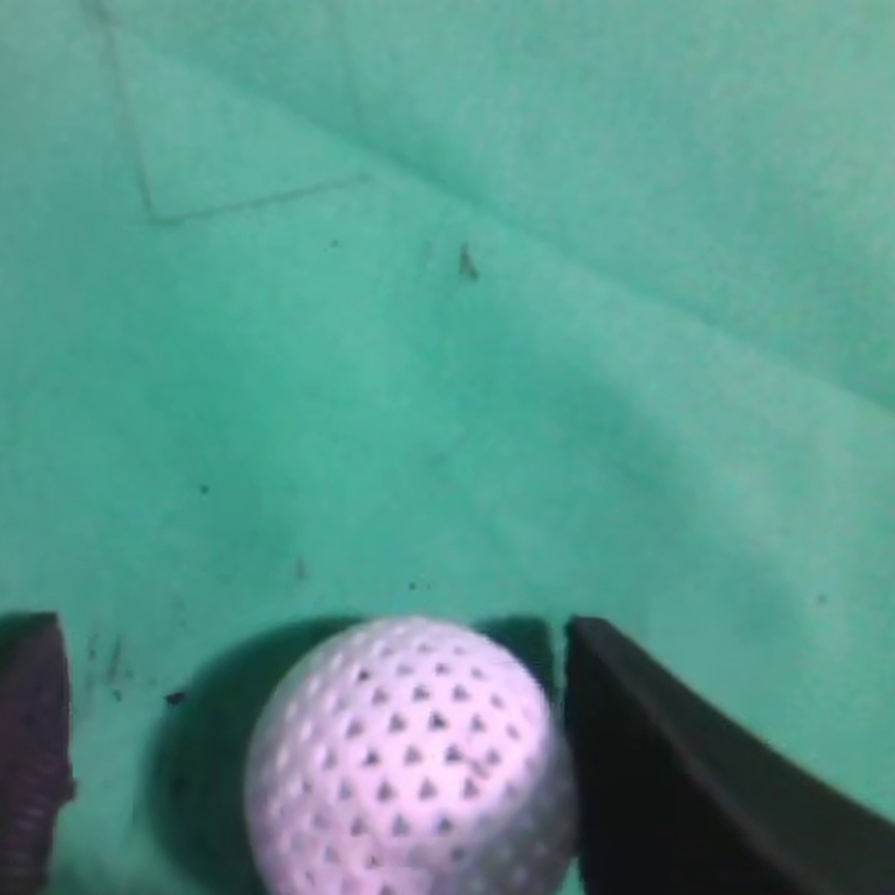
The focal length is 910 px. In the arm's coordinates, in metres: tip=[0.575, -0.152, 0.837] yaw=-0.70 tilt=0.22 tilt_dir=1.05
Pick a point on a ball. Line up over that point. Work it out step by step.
Ball: at (410, 763)
Where the gripper would land: (308, 583)
Offset right in the picture ≈ 0.012 m
Offset up in the picture ≈ -0.007 m
Picture right, in the arm's axes = (cos(yaw), sin(yaw)) = (cos(-0.70), sin(-0.70)) = (0.765, -0.644)
Picture up, in the arm's axes = (-sin(yaw), cos(yaw)) = (0.644, 0.765)
Move = offset right · picture right + offset up · picture up = 0.012 · (0.765, -0.644) + (-0.007) · (0.644, 0.765) = (0.005, -0.013) m
Goal = tip + move = (0.575, -0.152) + (0.005, -0.013) = (0.580, -0.165) m
Distance to move = √(0.005² + (-0.013)²) = 0.014 m
Already lined up (within 0.02 m)? 0.014 < 0.02, so yes
